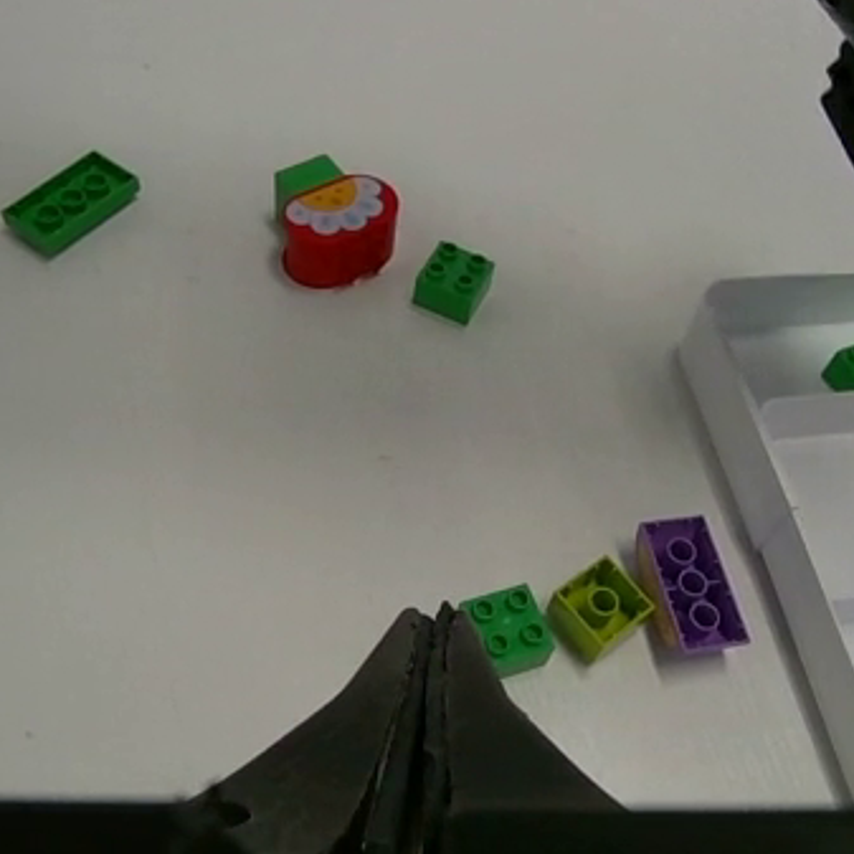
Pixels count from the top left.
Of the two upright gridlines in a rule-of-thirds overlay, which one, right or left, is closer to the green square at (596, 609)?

right

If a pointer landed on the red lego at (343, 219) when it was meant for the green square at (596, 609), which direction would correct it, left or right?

right

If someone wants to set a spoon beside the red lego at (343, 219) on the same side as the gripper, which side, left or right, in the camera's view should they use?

right

